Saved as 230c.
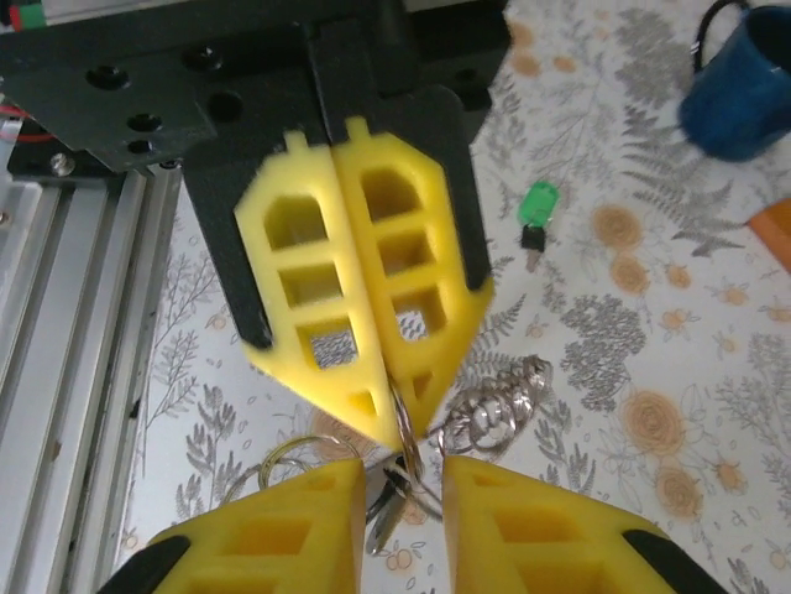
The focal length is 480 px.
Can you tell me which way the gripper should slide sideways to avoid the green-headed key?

left

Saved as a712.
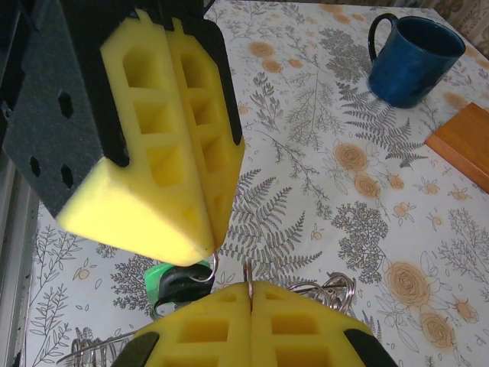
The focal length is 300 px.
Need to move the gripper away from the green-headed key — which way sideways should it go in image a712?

right

